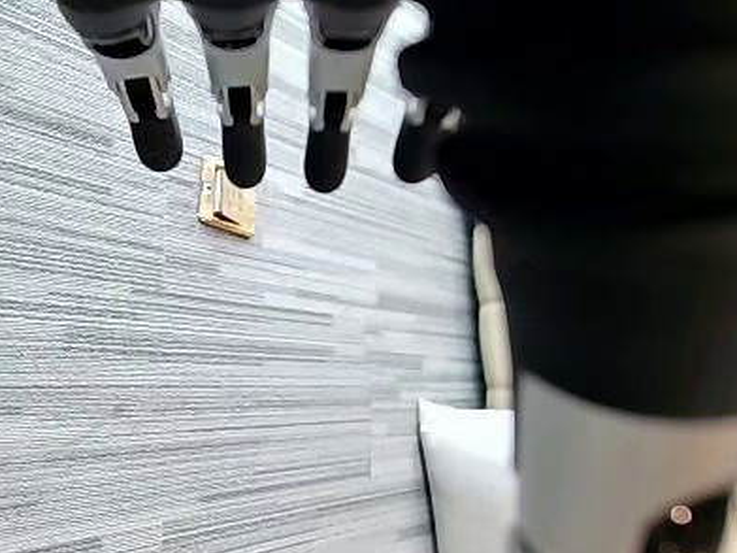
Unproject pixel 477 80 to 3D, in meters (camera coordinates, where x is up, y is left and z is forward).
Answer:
(0.021, -0.011, 0.063)

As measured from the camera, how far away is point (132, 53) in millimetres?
129

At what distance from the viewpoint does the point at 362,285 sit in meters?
1.082

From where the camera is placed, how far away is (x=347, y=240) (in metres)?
1.060

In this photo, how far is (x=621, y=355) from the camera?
0.220ft

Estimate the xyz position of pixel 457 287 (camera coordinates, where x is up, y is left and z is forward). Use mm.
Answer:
(-26, -198, 1348)

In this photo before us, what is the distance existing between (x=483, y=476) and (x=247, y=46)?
1.175 meters

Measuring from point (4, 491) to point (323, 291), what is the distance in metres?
0.542

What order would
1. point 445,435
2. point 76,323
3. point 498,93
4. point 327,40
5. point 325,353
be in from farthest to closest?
1. point 445,435
2. point 325,353
3. point 76,323
4. point 327,40
5. point 498,93

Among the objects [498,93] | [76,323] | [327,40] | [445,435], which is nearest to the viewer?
[498,93]

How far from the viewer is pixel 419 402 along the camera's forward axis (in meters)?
1.185

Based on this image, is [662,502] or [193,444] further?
[193,444]

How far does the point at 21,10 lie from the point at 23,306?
1.099ft

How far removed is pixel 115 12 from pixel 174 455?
741 mm

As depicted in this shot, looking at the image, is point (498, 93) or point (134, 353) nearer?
point (498, 93)

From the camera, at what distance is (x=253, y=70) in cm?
14.7

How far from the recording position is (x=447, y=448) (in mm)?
1217

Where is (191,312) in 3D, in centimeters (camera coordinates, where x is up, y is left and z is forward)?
(-4.9, 24.2, 79.0)

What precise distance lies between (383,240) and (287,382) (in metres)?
0.360

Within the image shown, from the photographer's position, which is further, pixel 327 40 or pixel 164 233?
pixel 164 233

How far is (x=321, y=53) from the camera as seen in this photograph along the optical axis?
13.7 cm

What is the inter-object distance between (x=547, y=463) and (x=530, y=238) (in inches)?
1.52

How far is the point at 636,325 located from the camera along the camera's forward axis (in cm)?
6.3
